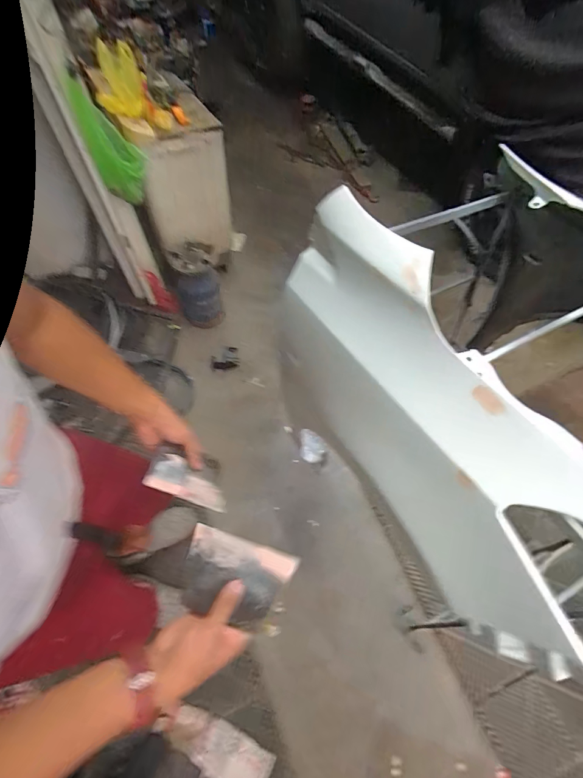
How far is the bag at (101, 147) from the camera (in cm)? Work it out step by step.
Edge pixels: (67, 73), (138, 205)
Actual span: about 53.3 cm
Span in pixels = sqrt((138 - 67)^2 + (205 - 73)^2) = 150 px
Focal length: about 370 px
Distance = focal length * actual span / span in pixels = 370 * 53.3 / 150 = 131.5 cm
